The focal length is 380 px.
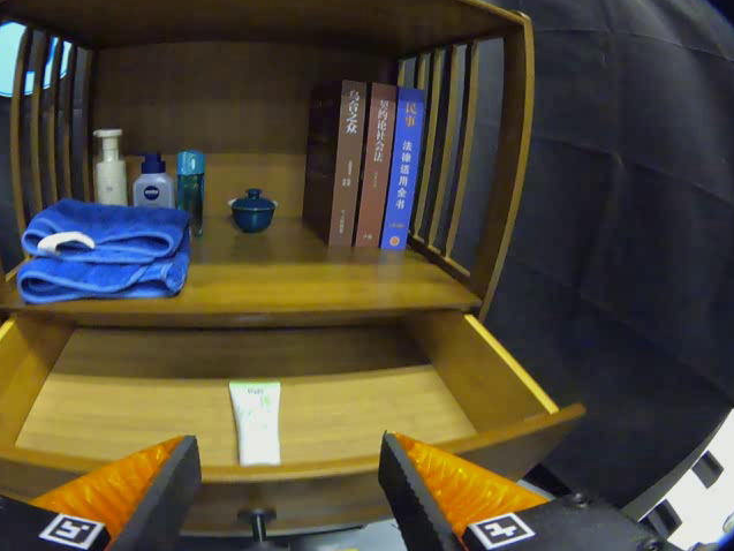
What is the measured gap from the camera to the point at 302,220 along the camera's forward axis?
645 millimetres

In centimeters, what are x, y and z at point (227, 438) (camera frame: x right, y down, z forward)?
(-12.0, 17.0, 29.4)

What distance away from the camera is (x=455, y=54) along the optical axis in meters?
0.43

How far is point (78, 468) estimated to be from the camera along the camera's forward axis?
131 millimetres

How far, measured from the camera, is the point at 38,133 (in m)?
0.29

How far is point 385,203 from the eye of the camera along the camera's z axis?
524mm

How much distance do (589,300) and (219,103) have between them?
0.87 meters

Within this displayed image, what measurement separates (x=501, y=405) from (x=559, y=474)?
73.6 cm

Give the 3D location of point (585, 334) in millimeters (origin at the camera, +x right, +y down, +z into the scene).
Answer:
(520, 148, 766)

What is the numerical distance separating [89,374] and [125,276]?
0.15 meters

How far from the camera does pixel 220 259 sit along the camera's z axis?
42.9 cm

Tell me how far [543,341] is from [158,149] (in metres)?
0.97

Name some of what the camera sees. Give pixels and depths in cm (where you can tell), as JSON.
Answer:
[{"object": "small lidded cup", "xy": [254, 210], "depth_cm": 51.2}, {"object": "folded towel", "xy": [105, 253], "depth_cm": 29.3}, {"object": "countertop", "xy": [296, 280], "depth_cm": 39.9}, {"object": "knob", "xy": [260, 521]}, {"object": "single tube", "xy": [257, 421], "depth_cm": 31.5}]

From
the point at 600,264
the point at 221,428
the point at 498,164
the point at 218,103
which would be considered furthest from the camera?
the point at 600,264

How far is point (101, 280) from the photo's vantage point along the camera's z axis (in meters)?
0.29

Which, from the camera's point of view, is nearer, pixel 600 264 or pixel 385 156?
pixel 385 156

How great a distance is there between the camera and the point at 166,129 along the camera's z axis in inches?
20.17

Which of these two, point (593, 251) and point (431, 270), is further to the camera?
point (593, 251)
